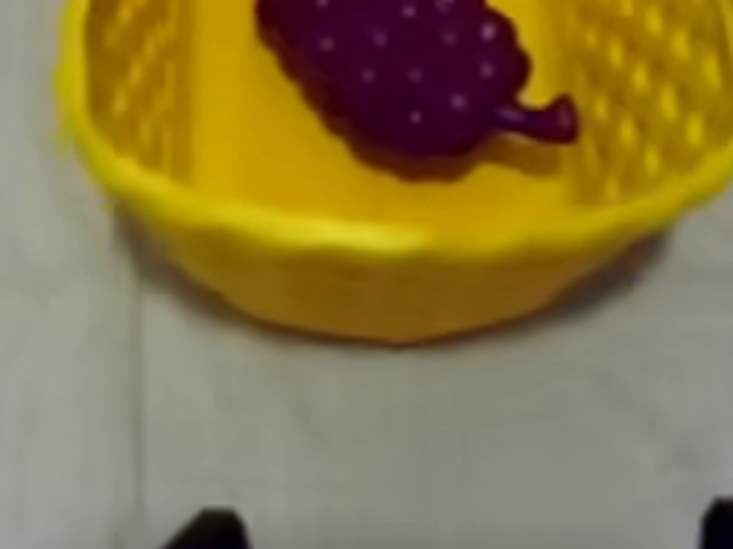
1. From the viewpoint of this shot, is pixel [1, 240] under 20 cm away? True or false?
false
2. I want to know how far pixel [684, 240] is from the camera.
37.9 cm
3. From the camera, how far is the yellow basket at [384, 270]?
26.1 cm
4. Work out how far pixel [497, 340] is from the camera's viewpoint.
36.0 cm
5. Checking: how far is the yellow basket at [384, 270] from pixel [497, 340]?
10.9 cm
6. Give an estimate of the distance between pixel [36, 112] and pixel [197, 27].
6.3 cm
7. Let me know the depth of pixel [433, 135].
35.9 cm
